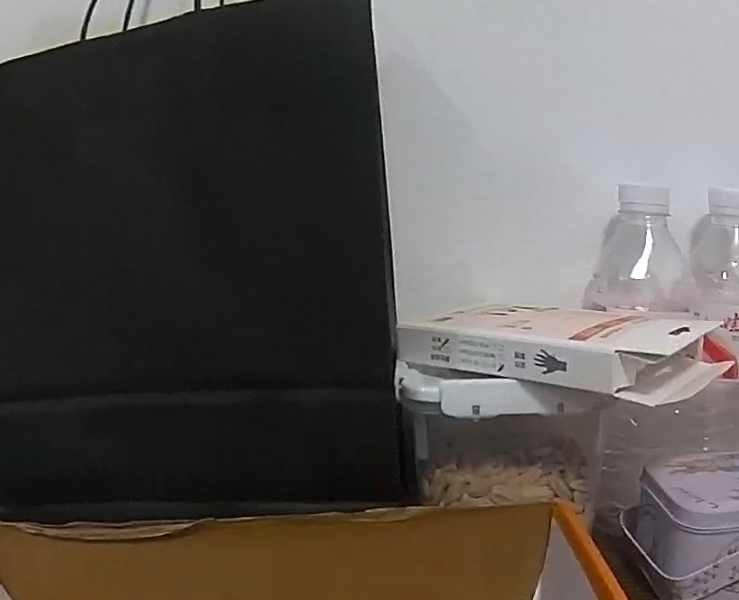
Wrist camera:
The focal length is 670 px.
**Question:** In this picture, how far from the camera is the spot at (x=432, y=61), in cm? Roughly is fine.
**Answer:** Looks like 41 cm.

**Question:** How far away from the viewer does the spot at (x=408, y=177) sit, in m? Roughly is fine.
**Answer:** Roughly 0.43 m from the viewpoint.

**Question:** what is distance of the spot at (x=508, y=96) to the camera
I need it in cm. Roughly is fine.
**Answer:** Looks like 41 cm.

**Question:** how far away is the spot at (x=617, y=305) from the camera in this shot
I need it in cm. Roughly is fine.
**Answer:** It's 39 cm away.

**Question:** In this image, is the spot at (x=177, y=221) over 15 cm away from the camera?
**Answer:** yes

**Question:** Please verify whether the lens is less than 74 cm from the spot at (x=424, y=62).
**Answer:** yes

